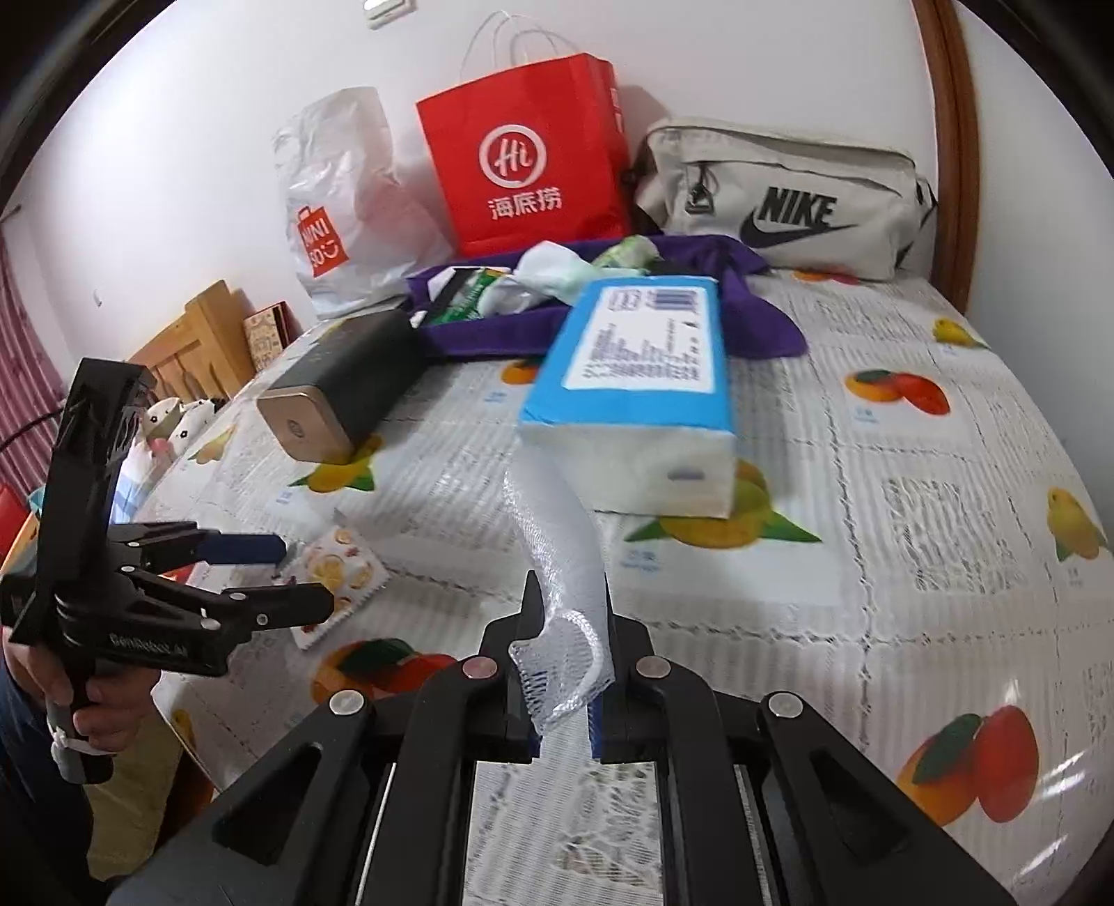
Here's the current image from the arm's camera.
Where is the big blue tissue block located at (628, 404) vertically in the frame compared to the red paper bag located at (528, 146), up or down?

Down

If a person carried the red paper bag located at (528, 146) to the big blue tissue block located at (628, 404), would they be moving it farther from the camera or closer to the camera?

Closer

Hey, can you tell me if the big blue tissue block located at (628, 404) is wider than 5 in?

No

